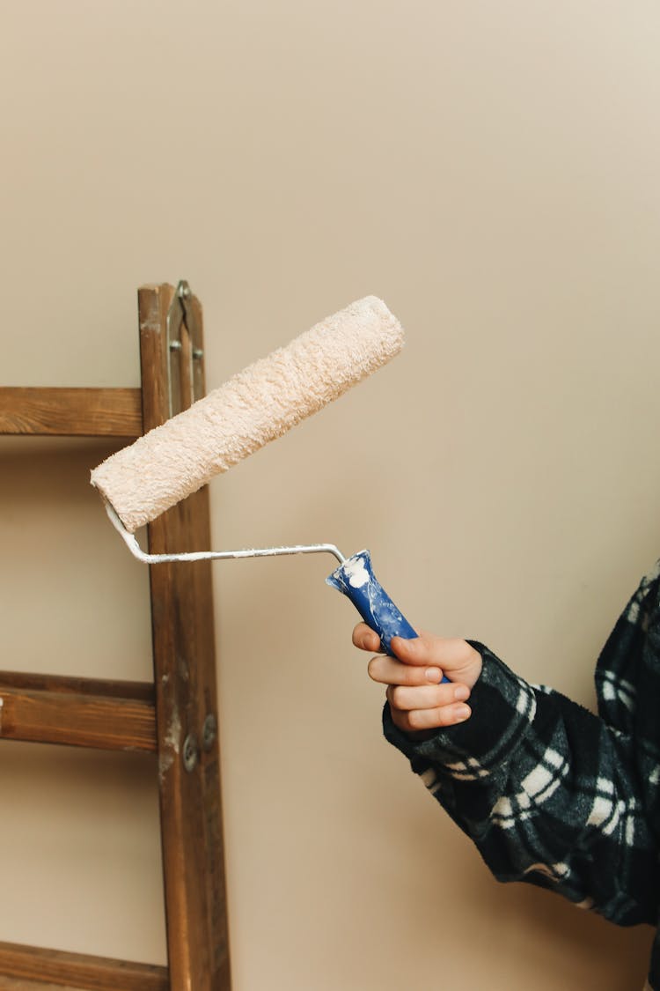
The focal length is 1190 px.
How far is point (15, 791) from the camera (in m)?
1.29
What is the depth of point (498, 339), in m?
1.11
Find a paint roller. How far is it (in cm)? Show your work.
Position in the image: (254, 427)
Edge pixels: (129, 546), (403, 332)
Span in pixels = sqrt((403 - 129)^2 + (546 - 332)^2) = 348 px
Actual span: about 24.6 cm
Depth = focal length * actual span / span in pixels = 1190 * 24.6 / 348 = 84.1 cm
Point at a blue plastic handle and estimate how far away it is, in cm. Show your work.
Position in the image: (371, 600)
Edge pixels: (343, 562), (443, 681)
Span in pixels = sqrt((443 - 343)^2 + (681 - 562)^2) = 155 px
Actual span: about 11.1 cm
Depth = focal length * actual span / span in pixels = 1190 * 11.1 / 155 = 85.2 cm
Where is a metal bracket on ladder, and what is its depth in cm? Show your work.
Position in the image: (184, 351)
Edge pixels: (184, 278), (184, 409)
Span in pixels = 409 - 278 = 131 px
Actual span: about 12.0 cm
Depth = focal length * actual span / span in pixels = 1190 * 12.0 / 131 = 109.0 cm
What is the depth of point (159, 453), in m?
0.83
